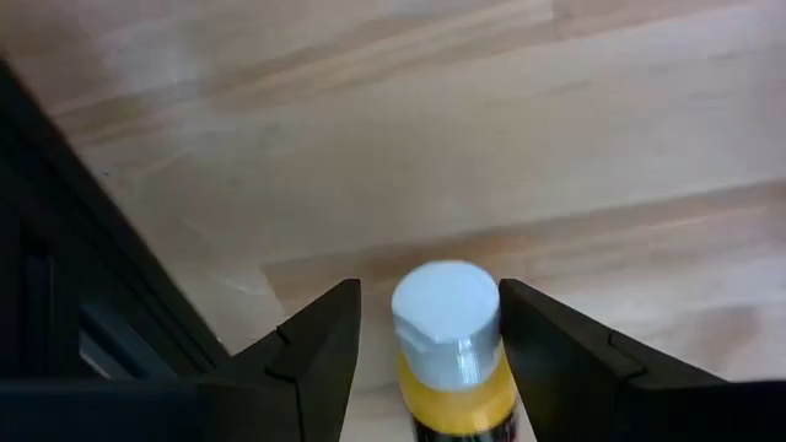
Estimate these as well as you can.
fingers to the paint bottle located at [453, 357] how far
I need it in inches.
Around 0.8 in, I'd say.

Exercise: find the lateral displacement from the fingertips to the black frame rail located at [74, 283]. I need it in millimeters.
Approximately 86 mm left.

